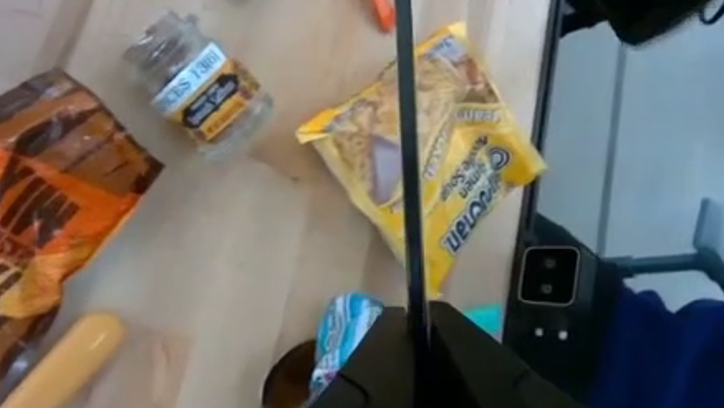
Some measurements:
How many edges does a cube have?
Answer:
Twelve
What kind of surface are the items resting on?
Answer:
They are on a light wooden tabletop.
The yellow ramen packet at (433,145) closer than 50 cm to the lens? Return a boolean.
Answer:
True
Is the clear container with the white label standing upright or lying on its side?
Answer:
Lying on its side
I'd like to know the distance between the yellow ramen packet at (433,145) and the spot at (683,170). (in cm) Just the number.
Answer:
304.1
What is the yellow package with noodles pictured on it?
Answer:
It is a packet of ramen noodle soup.
